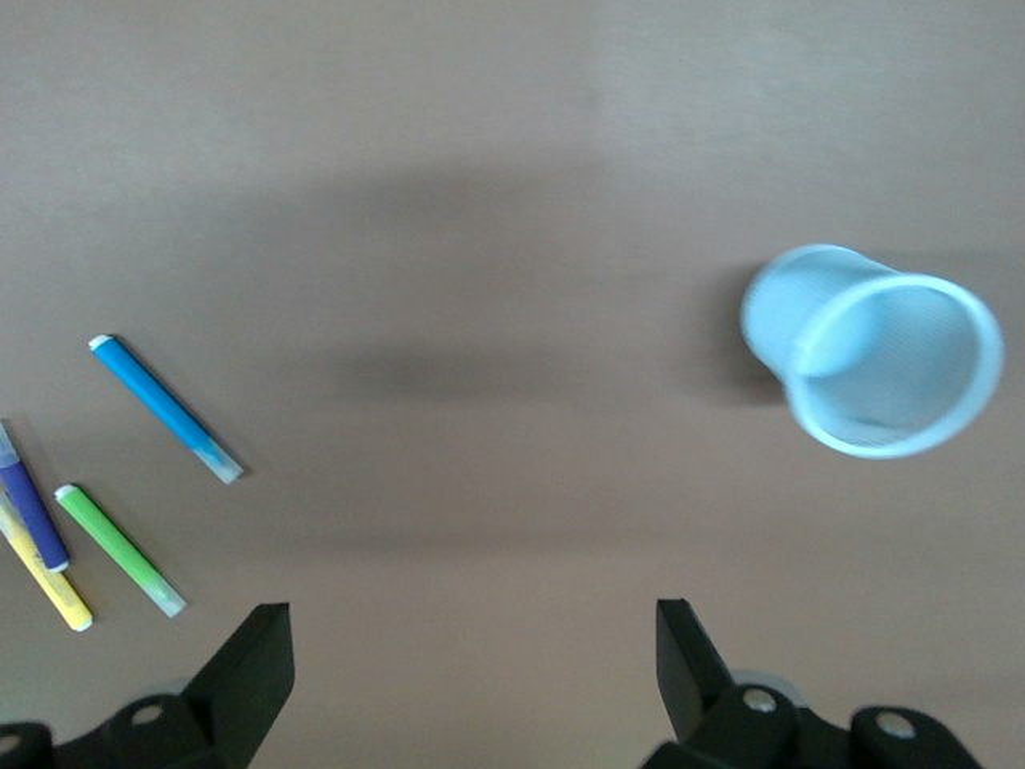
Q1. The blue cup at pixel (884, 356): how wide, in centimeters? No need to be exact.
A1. My estimate is 9 centimeters.

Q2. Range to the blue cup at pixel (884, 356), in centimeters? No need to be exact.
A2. Roughly 35 centimeters from the viewpoint.

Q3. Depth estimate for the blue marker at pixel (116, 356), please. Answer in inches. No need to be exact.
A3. Depth: 16 inches.

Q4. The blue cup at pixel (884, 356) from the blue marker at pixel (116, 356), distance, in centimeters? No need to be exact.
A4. Close to 49 centimeters.

